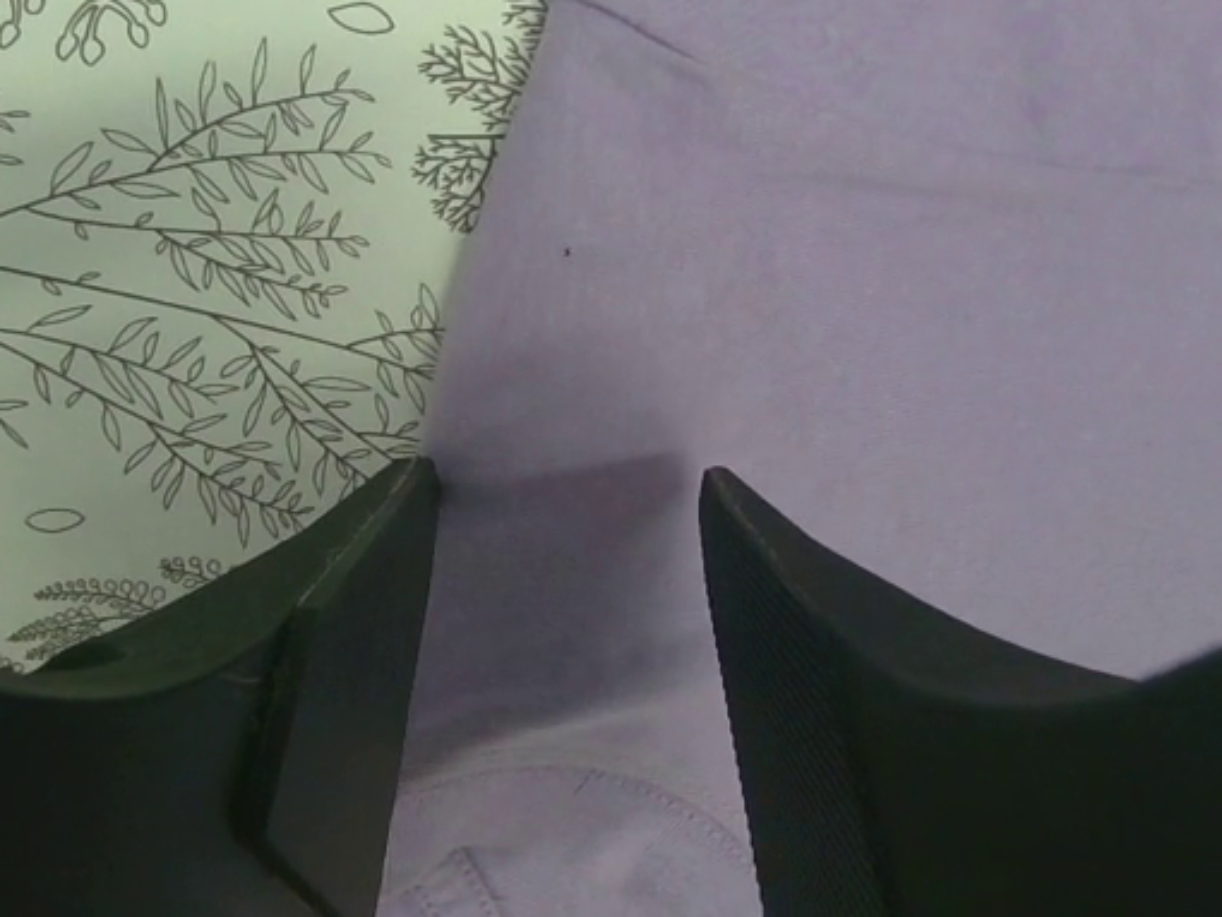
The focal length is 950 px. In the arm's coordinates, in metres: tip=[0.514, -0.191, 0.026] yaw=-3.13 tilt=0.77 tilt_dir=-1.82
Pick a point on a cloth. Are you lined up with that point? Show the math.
Cloth: pixel (920, 205)
Going straight down, the gripper lands at: (551, 475)
Gap right in the picture ≈ 0.067 m
Gap up in the picture ≈ 0.045 m
Picture right, in the arm's axes = (cos(yaw), sin(yaw)) = (cos(-3.13), sin(-3.13)) = (-1.000, -0.012)
Picture up, in the arm's axes = (-sin(yaw), cos(yaw)) = (0.012, -1.000)
Move = gap right * picture right + gap up * picture up = 0.067 * (-1.000, -0.012) + 0.045 * (0.012, -1.000) = (-0.066, -0.046) m
New position = tip + move = (0.514, -0.191) + (-0.066, -0.046) = (0.448, -0.237) m
Length of the move = sqrt((-0.066)^2 + (-0.046)^2) = 0.080 m
Lined up (within 0.02 m)? 0.080 >= 0.02, so no
